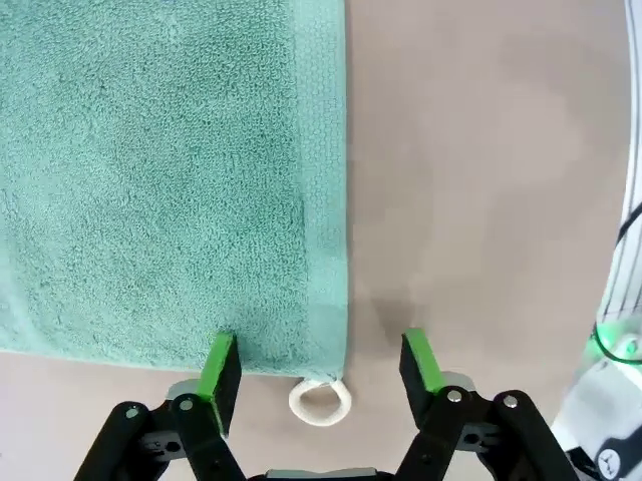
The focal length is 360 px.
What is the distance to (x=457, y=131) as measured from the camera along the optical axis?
122 millimetres

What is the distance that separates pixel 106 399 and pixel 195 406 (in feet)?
0.389

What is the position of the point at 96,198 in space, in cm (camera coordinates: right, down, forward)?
(-9.1, -1.9, 12.9)

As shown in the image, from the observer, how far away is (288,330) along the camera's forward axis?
151mm

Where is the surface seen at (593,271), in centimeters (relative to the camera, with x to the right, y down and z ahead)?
(13.5, 1.2, 14.4)

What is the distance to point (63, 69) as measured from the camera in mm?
108

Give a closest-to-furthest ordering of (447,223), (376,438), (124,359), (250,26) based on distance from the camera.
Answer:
1. (250,26)
2. (447,223)
3. (124,359)
4. (376,438)

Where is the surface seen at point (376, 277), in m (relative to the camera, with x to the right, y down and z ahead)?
(0.022, 0.012, 0.142)

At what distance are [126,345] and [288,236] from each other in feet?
0.321

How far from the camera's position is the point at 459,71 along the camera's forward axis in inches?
4.49

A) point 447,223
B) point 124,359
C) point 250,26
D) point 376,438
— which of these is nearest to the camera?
point 250,26

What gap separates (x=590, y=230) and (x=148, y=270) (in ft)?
0.648

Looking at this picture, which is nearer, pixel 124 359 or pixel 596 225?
pixel 596 225

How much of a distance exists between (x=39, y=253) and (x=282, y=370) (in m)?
0.130

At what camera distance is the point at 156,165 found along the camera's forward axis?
12.5 cm

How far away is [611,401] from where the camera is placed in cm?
28.5

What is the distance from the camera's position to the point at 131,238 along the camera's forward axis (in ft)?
0.443

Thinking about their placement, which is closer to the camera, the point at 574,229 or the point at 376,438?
the point at 574,229

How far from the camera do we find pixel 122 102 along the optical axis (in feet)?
0.380

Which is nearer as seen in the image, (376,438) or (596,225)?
(596,225)

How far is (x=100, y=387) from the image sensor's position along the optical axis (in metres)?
0.166

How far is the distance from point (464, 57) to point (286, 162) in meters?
0.076

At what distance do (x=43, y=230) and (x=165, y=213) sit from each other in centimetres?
6.7
